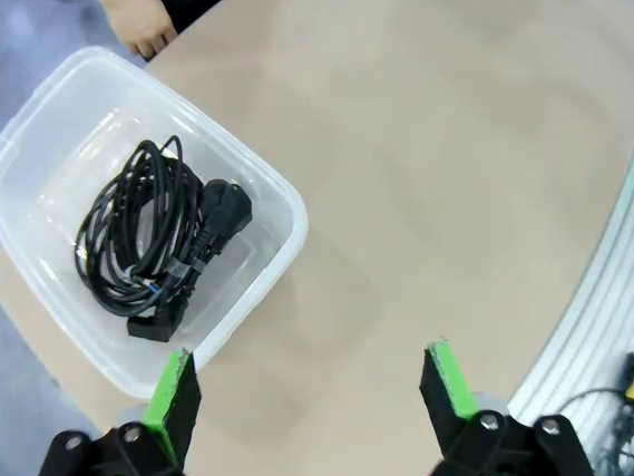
For this image, determine the depth of point column 285, row 473. Approximately 360 millimetres.
How far is point column 564, row 440 from me, looking through this camera? Somewhere near 81 millimetres.
how far between point column 525, row 392 and point column 564, row 440 The distance is about 524 millimetres.
Which is farther from the spot the photo was taken from, point column 544, row 194 or point column 525, row 392? That's point column 525, row 392.
